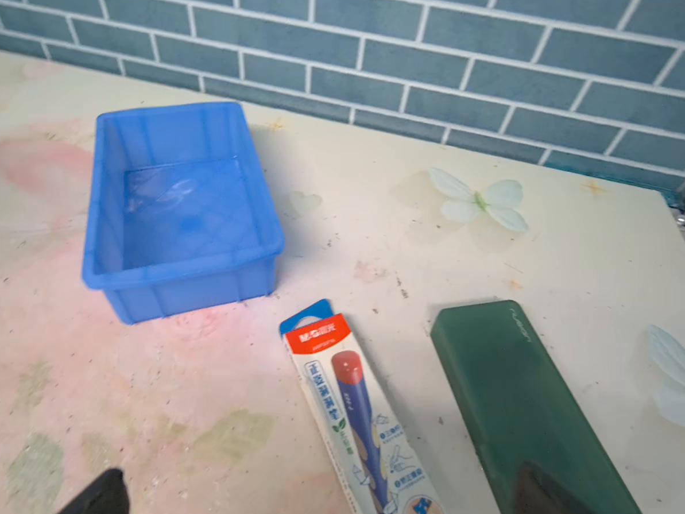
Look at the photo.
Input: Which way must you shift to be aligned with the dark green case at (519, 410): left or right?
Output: Right for the dark green case at (519, 410).
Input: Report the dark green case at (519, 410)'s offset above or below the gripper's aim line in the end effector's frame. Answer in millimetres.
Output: You'd move 113 millimetres down.
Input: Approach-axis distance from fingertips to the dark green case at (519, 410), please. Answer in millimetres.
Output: 128 millimetres forward.
